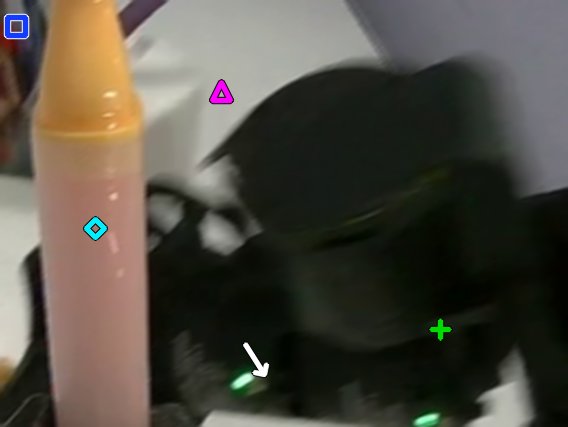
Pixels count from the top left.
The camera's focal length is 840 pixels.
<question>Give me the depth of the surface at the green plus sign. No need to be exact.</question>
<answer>~23 centimetres</answer>
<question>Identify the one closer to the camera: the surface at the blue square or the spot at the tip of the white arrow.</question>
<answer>The spot at the tip of the white arrow</answer>
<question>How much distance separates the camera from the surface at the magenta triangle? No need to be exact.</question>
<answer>~67 centimetres</answer>
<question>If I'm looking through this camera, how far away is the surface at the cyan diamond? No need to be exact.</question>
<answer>~10 centimetres</answer>
